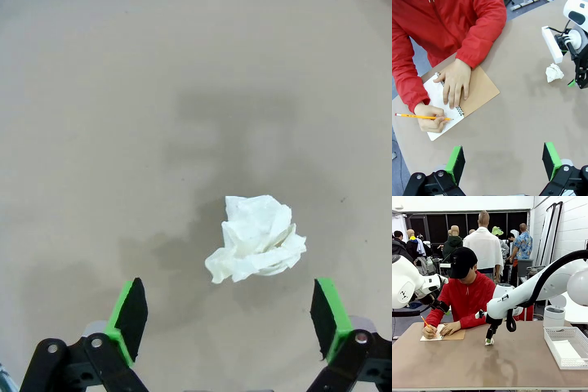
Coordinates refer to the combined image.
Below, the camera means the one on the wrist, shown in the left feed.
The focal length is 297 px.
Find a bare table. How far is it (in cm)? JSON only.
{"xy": [70, 122], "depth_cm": 18.4}
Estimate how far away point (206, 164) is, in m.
0.192
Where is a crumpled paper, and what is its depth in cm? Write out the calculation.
Location: (256, 239)
Edge pixels: (223, 239), (306, 238)
Apparent size = √((306 − 223)² + (239 − 238)²) = 83 px
True size ≈ 4.8 cm
Distance from the camera = focal length × true size / apparent size = 297 × 4.8 / 83 = 17.2 cm
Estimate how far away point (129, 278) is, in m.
0.202
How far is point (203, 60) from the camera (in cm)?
18.2
